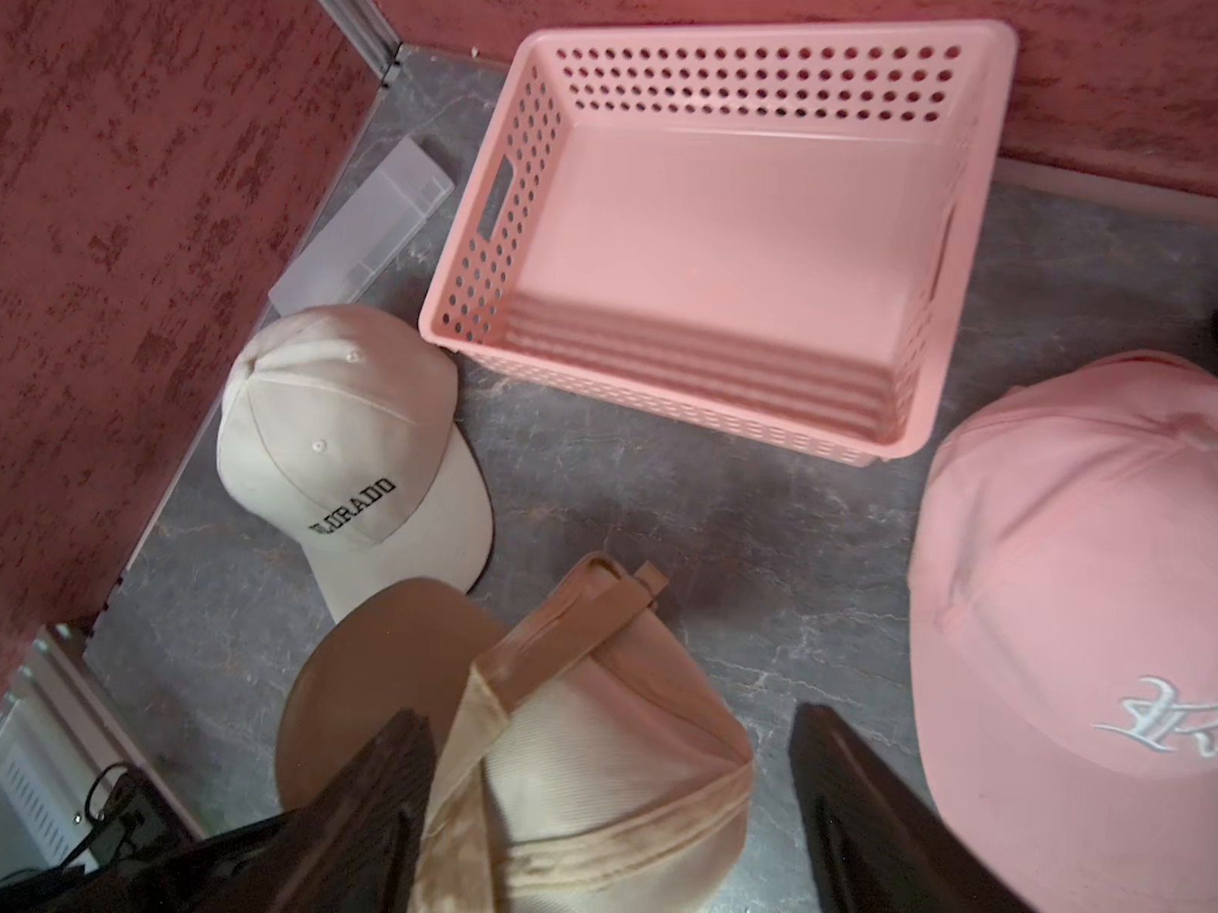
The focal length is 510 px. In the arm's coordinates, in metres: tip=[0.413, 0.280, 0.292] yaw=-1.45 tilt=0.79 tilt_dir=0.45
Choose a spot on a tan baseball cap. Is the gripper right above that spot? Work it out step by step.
Tan baseball cap: pixel (347, 461)
Going straight down, the gripper lands at: (732, 642)
Error right in the image ≈ -0.259 m
Error up in the image ≈ 0.112 m
Image right, in the arm's axes = (cos(yaw), sin(yaw)) = (cos(-1.45), sin(-1.45)) = (0.121, -0.993)
Image up, in the arm's axes = (-sin(yaw), cos(yaw)) = (0.993, 0.121)
Move = error right × image right + error up × image up = -0.259 × (0.121, -0.993) + 0.112 × (0.993, 0.121) = (0.080, 0.271) m
Target = tip + move = (0.413, 0.280) + (0.080, 0.271) = (0.493, 0.551) m
Length of the move = √(0.080² + 0.271²) = 0.283 m
Lined up (within 0.02 m)? 0.283 ≥ 0.02, so no
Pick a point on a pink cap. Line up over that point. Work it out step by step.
Pink cap: pixel (1128, 568)
Going straight down, the gripper lands at: (732, 642)
Error right in the image ≈ 0.173 m
Error up in the image ≈ 0.038 m
Image right, in the arm's axes = (cos(yaw), sin(yaw)) = (cos(-1.45), sin(-1.45)) = (0.121, -0.993)
Image up, in the arm's axes = (-sin(yaw), cos(yaw)) = (0.993, 0.121)
Move = error right × image right + error up × image up = 0.173 × (0.121, -0.993) + 0.038 × (0.993, 0.121) = (0.059, -0.167) m
Target = tip + move = (0.413, 0.280) + (0.059, -0.167) = (0.472, 0.113) m
Length of the move = √(0.059² + (-0.167)²) = 0.177 m
Lined up to begin with (within 0.02 m)? 0.177 ≥ 0.02, so no
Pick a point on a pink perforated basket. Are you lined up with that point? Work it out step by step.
Pink perforated basket: pixel (707, 258)
Going straight down, the gripper lands at: (732, 642)
Error right in the image ≈ -0.003 m
Error up in the image ≈ 0.270 m
Image right, in the arm's axes = (cos(yaw), sin(yaw)) = (cos(-1.45), sin(-1.45)) = (0.121, -0.993)
Image up, in the arm's axes = (-sin(yaw), cos(yaw)) = (0.993, 0.121)
Move = error right × image right + error up × image up = -0.003 × (0.121, -0.993) + 0.270 × (0.993, 0.121) = (0.268, 0.036) m
Target = tip + move = (0.413, 0.280) + (0.268, 0.036) = (0.681, 0.316) m
Length of the move = √(0.268² + 0.036²) = 0.270 m
Lined up (within 0.02 m)? 0.270 ≥ 0.02, so no
